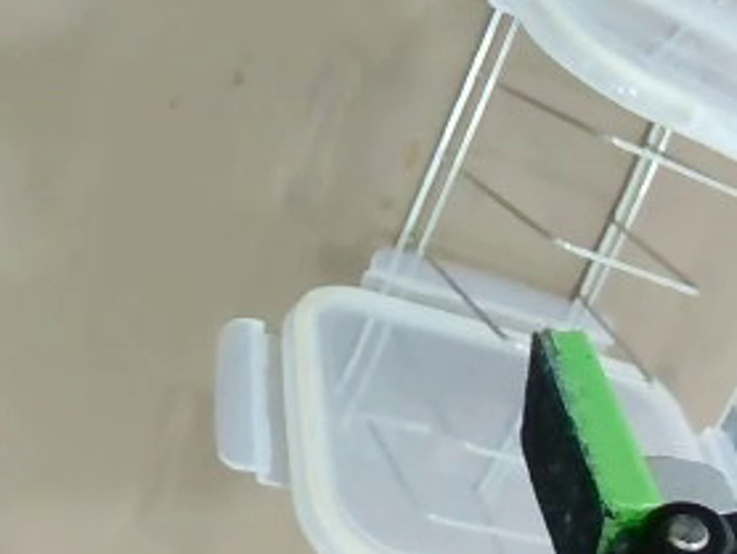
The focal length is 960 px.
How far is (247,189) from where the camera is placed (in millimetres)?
375

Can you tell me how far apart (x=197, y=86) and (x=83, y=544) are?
211 millimetres

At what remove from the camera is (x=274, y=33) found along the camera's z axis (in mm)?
356

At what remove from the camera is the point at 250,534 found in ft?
1.409

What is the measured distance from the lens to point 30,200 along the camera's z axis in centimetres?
35.4

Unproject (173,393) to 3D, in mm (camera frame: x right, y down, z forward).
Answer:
(-81, 50, 397)

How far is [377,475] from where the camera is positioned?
0.309 m

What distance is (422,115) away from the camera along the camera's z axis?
1.256 feet

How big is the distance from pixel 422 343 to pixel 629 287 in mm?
111

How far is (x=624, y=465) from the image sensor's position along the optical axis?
0.109 m

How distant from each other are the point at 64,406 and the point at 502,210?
202 millimetres

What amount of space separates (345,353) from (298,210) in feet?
0.211

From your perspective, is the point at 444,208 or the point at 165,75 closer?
the point at 165,75

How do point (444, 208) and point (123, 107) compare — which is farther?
point (444, 208)

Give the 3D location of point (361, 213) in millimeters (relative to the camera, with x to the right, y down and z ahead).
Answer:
(-3, -26, 391)

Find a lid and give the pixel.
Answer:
(701,78)

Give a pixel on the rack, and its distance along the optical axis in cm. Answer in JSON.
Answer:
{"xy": [571, 197], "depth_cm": 41.4}

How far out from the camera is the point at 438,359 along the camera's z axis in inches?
15.45

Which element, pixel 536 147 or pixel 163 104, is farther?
pixel 536 147
